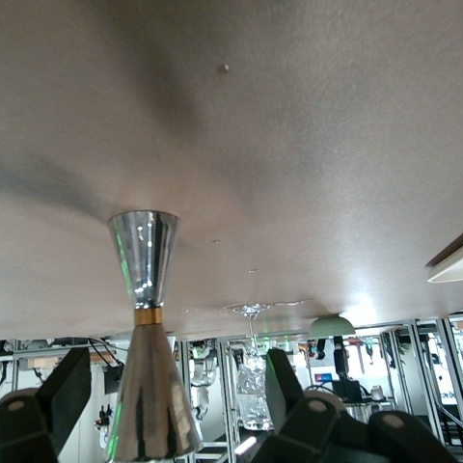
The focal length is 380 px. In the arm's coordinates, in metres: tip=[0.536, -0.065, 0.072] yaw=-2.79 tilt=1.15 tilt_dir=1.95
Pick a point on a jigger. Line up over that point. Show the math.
Jigger: at (141, 261)
Where the gripper would land: (165, 206)
Offset right in the picture ≈ -0.016 m
Offset up in the picture ≈ -0.018 m
Picture right, in the arm's axes = (cos(yaw), sin(yaw)) = (cos(-2.79), sin(-2.79)) = (-0.939, -0.344)
Picture up, in the arm's axes = (-sin(yaw), cos(yaw)) = (0.344, -0.939)
Move = offset right × picture right + offset up × picture up = -0.016 × (-0.939, -0.344) + (-0.018) × (0.344, -0.939) = (0.009, 0.022) m
New position = tip + move = (0.536, -0.065) + (0.009, 0.022) = (0.545, -0.043) m
Length of the move = √(0.009² + 0.022²) = 0.024 m
Lined up before moving (within 0.02 m)? 0.024 ≥ 0.02, so no
